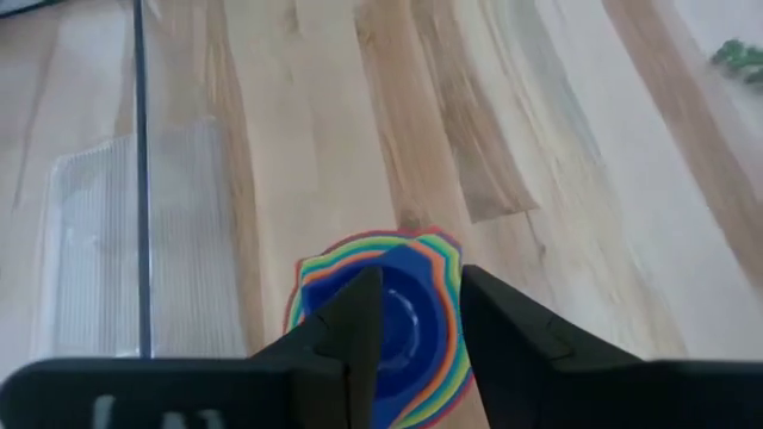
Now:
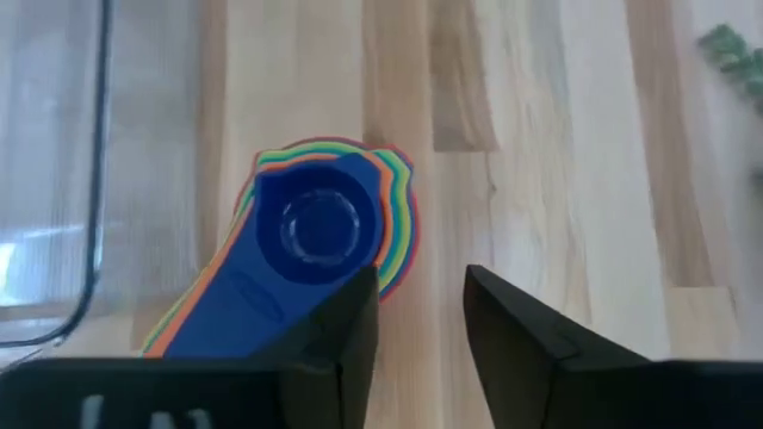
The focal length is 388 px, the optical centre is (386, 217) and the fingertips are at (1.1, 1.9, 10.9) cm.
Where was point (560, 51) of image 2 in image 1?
[574, 101]
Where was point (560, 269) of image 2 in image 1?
[642, 321]
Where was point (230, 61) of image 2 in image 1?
[256, 176]
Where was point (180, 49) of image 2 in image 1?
[208, 171]
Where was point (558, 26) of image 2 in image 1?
[564, 78]
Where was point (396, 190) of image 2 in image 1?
[449, 274]
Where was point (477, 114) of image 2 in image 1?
[507, 178]
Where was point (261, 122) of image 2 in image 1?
[294, 230]
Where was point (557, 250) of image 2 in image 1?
[632, 303]
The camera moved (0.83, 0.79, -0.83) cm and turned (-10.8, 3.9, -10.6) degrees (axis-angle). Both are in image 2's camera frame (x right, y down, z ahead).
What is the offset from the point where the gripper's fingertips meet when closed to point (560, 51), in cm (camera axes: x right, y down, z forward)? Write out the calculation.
Match in image 1: (574, 101)
Lens distortion: small
Without the rotation = (574, 101) rotated by (10.8, -3.9, 10.6) degrees = (579, 58)
Parallax in x = 579 − 560 = 19 px
Pixels from centre = 579 − 386 = 193 px
Depth = (focal length × move right − pixels from centre × move ahead) ÷ parallax = (388 × 0.83 − 193 × (-0.83)) ÷ 19 = (322.04 − (-160.19)) ÷ 19 = 482.23 ÷ 19 = 25.4 cm
Right of the camera ≈ 11.5 cm
Down from the camera ≈ -11.0 cm
From the fingertips = (right, down, depth) − fingertips = (11.5, -11.0, 25.4) − (1.1, 1.9, 10.9) = (10.4, -12.9, 14.5) cm
Between the fingers? no
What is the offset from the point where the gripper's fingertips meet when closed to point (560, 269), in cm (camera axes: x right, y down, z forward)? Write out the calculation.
Match in image 1: (642, 321)
Lens distortion: small
Without the rotation = (642, 321) rotated by (10.8, -3.9, 10.6) degrees = (582, 282)
Parallax in x = 582 − 560 = 22 px
Pixels from centre = 582 − 386 = 196 px
Depth = (focal length × move right − pixels from centre × move ahead) ÷ parallax = (388 × 0.83 − 196 × (-0.83)) ÷ 22 = (322.04 − (-162.68)) ÷ 22 = 484.72 ÷ 22 = 22.0 cm
Right of the camera = (x − centre x) × depth ÷ focal length = (560 − 386) × 22.0 ÷ 388 = 9.9 cm
Down from the camera = (y − centre y) × depth ÷ focal length = (269 − 217) × 22.0 ÷ 388 = 2.9 cm
From the fingertips = (right, down, depth) − fingertips = (9.9, 2.9, 22.0) − (1.1, 1.9, 10.9) = (8.8, 1.0, 11.1) cm
Between the fingers? no
